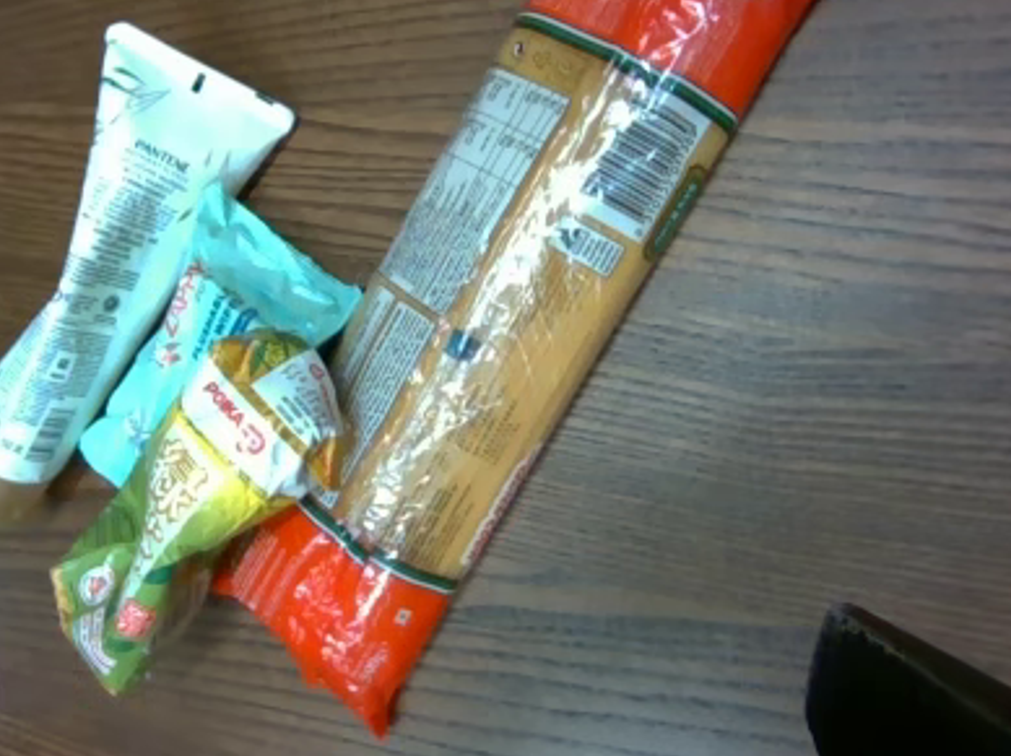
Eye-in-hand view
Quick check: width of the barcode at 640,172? For the barcode at 640,172, the width is 2.2 centimetres.
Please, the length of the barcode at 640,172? In the real world, the longest dimension of the barcode at 640,172 is about 4.1 centimetres.
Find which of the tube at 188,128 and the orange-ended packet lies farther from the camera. Out of the tube at 188,128 and the orange-ended packet, the one further from the camera is the tube.
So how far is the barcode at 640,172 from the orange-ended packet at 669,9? From the barcode at 640,172 to the orange-ended packet at 669,9 it is 5.0 centimetres.
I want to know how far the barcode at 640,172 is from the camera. The depth of the barcode at 640,172 is 26.4 centimetres.
